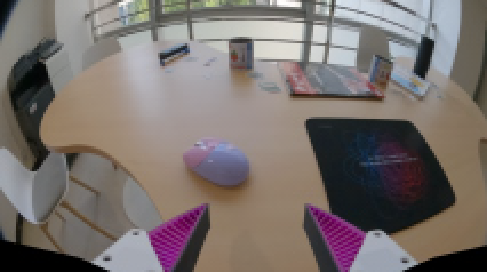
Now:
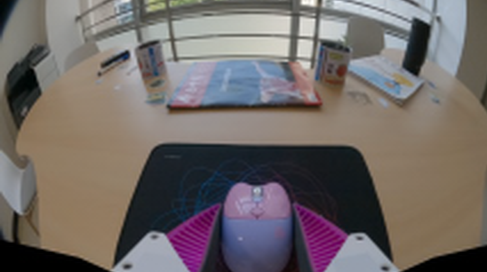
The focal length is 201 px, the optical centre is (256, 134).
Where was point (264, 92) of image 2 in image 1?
[349, 87]
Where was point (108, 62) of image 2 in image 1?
[169, 54]
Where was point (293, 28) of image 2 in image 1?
[307, 35]
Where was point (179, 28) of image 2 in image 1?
[200, 30]
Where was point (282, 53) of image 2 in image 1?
[295, 57]
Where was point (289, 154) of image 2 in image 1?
[385, 123]
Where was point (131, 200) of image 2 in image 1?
[315, 155]
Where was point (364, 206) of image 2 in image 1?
[425, 148]
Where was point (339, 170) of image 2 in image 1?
[409, 131]
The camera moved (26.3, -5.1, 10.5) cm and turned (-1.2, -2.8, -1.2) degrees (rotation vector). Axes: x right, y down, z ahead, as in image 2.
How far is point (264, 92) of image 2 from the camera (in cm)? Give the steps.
Match in image 1: (349, 87)
Lens distortion: too large to triangulate
Estimated depth ≈ 36.7 cm
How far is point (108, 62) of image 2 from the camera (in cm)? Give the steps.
Match in image 1: (169, 54)
Lens distortion: too large to triangulate
Estimated depth ≈ 54.0 cm
